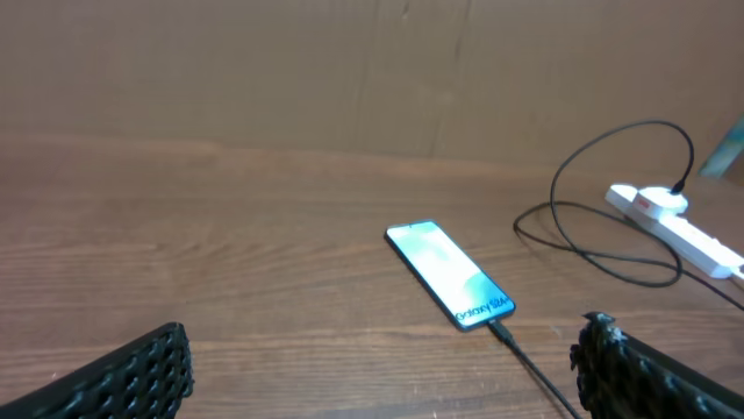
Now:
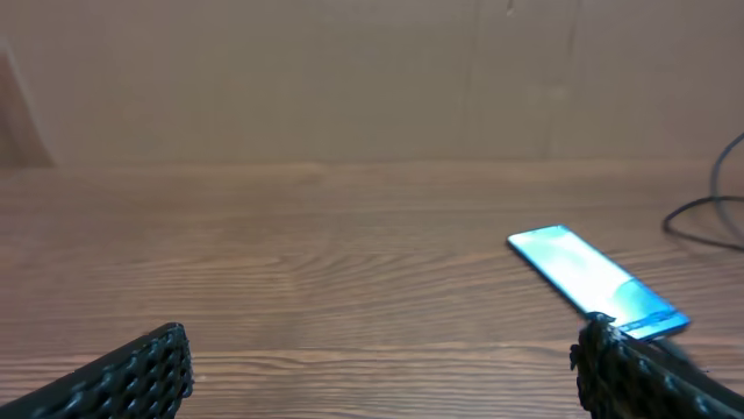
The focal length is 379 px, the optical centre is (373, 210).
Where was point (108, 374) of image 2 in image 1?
on the gripper
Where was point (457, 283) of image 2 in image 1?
[334, 273]
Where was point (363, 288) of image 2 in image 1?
[242, 277]
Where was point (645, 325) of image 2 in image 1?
[484, 311]
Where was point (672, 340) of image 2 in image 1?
[501, 322]
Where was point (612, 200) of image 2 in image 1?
[478, 200]
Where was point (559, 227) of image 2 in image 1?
[431, 223]
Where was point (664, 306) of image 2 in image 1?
[502, 295]
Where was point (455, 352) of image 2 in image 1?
[324, 338]
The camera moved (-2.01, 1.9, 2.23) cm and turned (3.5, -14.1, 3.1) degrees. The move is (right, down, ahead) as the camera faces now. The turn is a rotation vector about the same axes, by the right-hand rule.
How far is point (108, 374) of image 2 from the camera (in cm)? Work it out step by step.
Same point in image 1: it moves with the camera, so can't triangulate
Depth by eye ≈ 6.2 cm
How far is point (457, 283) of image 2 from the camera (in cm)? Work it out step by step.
Same point in image 1: (334, 273)
Lens distortion: small
Corrected for the turn = (334, 273) rotated by (-3.5, 14.1, -3.1) degrees = (432, 297)
Parallax in x = 432 - 457 = -25 px
Pixels from centre = 432 - 373 = 59 px
Depth = (focal length * move right - pixels from centre * move ahead) / parallax = (379 * (-2.01) - 59 * 2.23) / (-25) = (-761.79 - 131.57) / (-25) = -893.36 / (-25) = 35.7 cm
